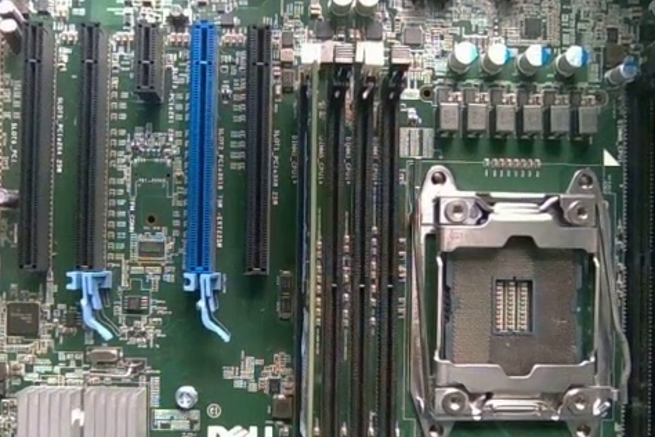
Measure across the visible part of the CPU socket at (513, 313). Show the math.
Actual span ≈ 8.4 cm
Edge pixels: (513, 194), (513, 421)
Apparent span = 421 - 194 = 227 px
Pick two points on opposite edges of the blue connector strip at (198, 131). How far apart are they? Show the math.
Actual span ≈ 11.0 cm
Edge pixels: (194, 24), (207, 328)
Apparent span = √((207 - 194)² + (328 - 24)²) = 304 px
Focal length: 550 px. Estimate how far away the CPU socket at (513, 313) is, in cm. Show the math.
Depth = focal length · actual span / apparent span = 550 · 8.4 / 227 = 20.4 cm
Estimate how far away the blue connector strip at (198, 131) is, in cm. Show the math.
Depth = focal length · actual span / apparent span = 550 · 11.0 / 304 = 19.9 cm
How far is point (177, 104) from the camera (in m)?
0.206
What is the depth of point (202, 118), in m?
0.198
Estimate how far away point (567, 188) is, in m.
0.208
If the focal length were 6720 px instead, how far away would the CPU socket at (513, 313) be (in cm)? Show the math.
Depth = focal length · actual span / apparent span = 6720 · 8.4 / 227 = 248.7 cm
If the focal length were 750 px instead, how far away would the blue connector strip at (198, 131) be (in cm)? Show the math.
Depth = focal length · actual span / apparent span = 750 · 11.0 / 304 = 27.1 cm
